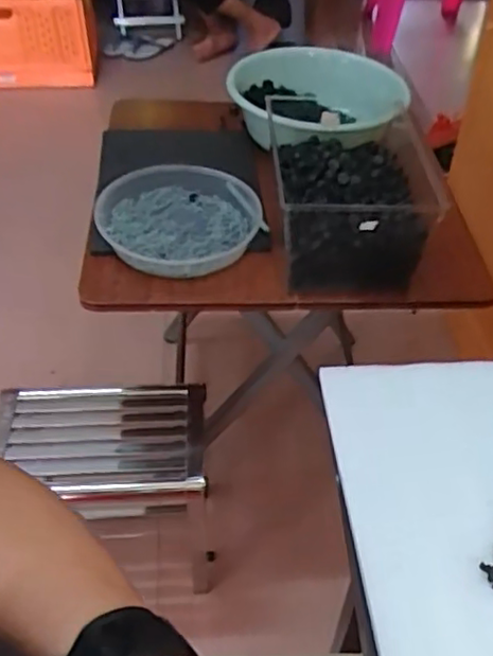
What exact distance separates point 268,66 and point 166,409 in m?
0.65

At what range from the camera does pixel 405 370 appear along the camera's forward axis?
51.1 centimetres

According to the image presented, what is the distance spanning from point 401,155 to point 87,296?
49.1cm

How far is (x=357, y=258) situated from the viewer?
0.90m

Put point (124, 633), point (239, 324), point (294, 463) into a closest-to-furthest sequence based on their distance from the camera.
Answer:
point (124, 633)
point (294, 463)
point (239, 324)

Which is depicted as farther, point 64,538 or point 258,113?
point 258,113

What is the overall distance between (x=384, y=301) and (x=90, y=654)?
2.388 ft

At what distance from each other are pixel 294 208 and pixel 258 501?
0.68 m

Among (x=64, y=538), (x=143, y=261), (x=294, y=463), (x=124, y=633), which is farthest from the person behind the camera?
(x=294, y=463)

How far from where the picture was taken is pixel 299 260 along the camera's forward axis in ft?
2.98

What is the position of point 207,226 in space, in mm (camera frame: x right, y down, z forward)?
(-57, -150, 1029)

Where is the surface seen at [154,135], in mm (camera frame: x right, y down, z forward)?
(-168, -352, 1289)

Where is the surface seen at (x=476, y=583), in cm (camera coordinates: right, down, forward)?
(13.4, 14.8, 38.1)

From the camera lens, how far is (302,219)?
870mm

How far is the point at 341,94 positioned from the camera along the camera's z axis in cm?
125.9

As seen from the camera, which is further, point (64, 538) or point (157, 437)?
point (157, 437)

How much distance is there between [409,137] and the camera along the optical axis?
3.637ft

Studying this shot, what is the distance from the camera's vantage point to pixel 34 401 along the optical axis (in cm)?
111.6

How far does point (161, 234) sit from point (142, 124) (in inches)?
16.80

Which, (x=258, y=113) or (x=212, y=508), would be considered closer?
(x=258, y=113)

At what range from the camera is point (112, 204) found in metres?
1.04

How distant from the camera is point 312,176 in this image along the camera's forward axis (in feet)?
3.20

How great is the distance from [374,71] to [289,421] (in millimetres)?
658
